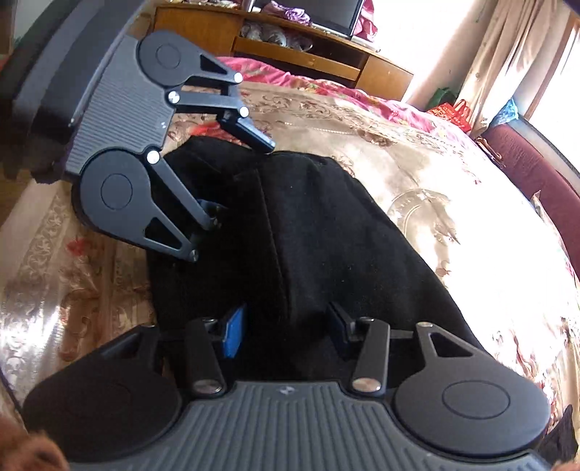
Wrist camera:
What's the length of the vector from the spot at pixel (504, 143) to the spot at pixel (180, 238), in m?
2.32 m
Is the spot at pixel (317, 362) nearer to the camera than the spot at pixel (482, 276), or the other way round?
the spot at pixel (317, 362)
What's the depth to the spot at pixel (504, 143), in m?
1.47 m
